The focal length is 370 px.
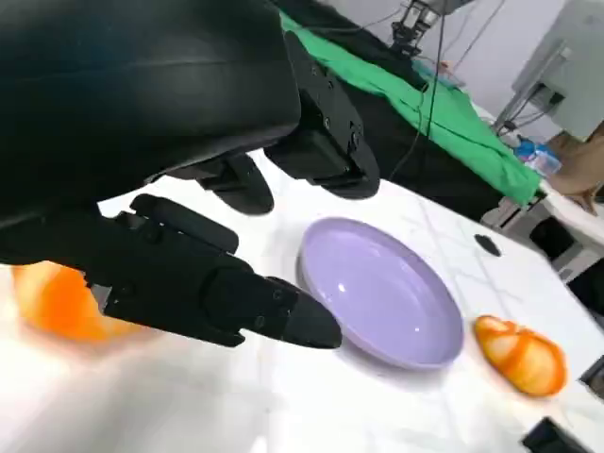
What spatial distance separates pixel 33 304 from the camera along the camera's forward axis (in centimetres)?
21.1

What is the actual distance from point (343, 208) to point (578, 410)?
377mm

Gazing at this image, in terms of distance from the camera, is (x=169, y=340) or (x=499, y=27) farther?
(x=499, y=27)

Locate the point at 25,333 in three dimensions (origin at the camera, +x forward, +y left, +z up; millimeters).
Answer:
(221, 170, -64)

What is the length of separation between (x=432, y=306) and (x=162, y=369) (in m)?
0.307

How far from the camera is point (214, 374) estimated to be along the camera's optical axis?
0.259 metres

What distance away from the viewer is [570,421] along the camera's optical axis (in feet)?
1.340

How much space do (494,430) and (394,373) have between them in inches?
4.40

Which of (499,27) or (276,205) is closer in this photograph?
(276,205)

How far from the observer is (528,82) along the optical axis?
1.299 m

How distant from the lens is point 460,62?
6.352 ft

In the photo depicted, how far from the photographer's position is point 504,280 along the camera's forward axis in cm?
61.6

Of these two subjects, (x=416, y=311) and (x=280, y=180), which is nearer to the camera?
(x=416, y=311)

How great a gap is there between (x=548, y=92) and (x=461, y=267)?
103.1 cm

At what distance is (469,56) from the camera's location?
1.912m

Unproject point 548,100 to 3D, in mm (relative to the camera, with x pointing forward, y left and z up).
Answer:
(1243, -818, 433)

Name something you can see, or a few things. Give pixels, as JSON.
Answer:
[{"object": "green cloth", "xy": [444, 113]}]

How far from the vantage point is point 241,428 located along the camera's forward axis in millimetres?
239
